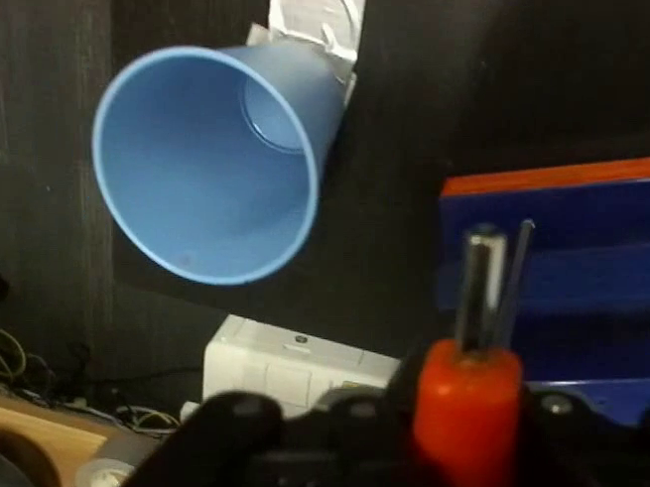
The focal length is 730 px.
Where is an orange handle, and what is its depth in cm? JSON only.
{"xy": [470, 385], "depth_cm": 11.7}
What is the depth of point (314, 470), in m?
0.12
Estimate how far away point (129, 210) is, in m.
0.30
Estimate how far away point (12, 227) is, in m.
1.38
